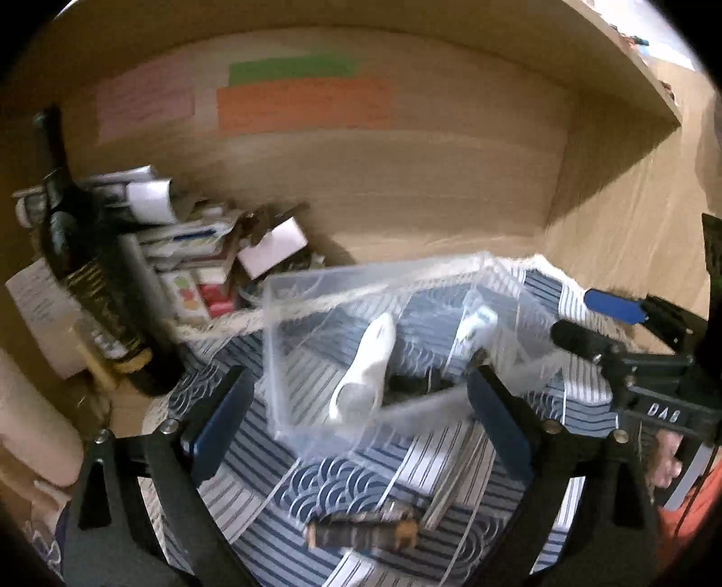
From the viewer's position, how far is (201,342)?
0.263 metres

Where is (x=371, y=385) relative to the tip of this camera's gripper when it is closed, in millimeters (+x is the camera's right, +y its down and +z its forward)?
(9, 38, 79)

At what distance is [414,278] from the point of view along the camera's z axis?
33.7 centimetres

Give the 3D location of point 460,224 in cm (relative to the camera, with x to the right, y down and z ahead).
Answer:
(15.3, -10.4, 40.0)

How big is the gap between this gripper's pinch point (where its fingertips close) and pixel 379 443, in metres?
0.108

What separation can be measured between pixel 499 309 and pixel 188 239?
1.106 ft

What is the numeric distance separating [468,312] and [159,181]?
0.361m

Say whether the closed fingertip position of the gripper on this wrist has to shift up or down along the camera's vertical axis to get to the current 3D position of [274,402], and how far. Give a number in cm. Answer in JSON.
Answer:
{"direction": "down", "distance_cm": 3.4}

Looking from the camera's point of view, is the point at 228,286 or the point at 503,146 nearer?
the point at 228,286

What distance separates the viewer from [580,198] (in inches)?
13.02

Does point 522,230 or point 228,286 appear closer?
point 228,286

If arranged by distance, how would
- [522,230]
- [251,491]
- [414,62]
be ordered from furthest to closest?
[522,230], [414,62], [251,491]

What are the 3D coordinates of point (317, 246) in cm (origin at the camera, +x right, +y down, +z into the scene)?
(-5.9, -6.2, 37.2)

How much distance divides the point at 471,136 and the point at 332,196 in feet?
0.681

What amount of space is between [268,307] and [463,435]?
7.99 inches

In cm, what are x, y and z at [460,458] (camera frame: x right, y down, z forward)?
(8.3, 14.0, 19.1)

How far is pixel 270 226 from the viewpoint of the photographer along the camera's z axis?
0.897 feet

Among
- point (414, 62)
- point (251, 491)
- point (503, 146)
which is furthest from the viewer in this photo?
point (503, 146)

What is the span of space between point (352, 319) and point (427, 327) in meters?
0.088

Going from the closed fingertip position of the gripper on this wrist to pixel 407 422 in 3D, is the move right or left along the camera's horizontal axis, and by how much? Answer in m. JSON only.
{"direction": "right", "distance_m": 0.032}

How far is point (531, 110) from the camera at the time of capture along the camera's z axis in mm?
291

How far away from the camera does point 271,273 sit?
0.974 feet

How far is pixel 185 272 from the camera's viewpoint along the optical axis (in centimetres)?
22.4

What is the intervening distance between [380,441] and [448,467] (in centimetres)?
6.3

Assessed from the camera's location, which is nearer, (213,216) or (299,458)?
(299,458)

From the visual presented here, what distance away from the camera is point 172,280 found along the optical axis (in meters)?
0.223

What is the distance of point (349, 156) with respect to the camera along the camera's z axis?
1.006ft
